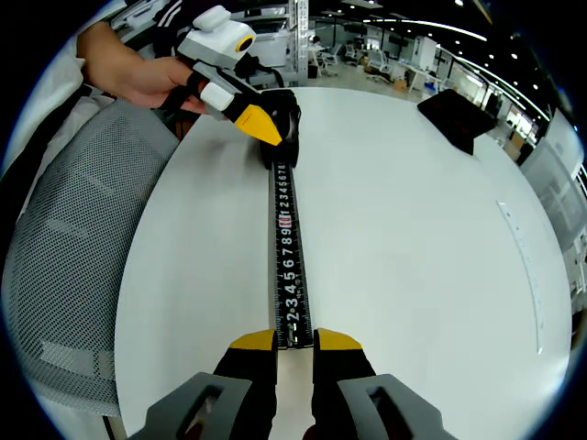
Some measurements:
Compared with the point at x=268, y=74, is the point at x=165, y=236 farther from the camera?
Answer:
nope
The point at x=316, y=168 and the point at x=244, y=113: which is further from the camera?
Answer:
the point at x=316, y=168
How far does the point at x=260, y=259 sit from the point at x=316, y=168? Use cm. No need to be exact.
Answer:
13cm
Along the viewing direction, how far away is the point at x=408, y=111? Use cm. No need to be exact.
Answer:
36cm
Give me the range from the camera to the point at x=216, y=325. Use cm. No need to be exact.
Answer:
13cm
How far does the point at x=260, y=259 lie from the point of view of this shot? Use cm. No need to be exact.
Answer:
16cm
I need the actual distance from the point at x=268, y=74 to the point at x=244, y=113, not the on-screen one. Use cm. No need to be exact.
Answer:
98cm
